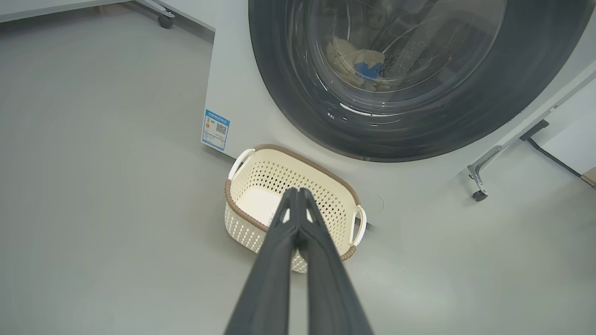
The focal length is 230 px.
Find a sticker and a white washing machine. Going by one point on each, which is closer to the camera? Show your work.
Sticker: pixel (216, 124), depth ≈ 58.4 cm
White washing machine: pixel (464, 68), depth ≈ 38.1 cm
Comparison: 38.1 < 58.4
Answer: white washing machine
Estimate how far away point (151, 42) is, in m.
0.947
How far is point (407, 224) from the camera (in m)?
0.768
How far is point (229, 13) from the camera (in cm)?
41.6
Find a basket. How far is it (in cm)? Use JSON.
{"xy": [276, 170], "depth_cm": 60.0}
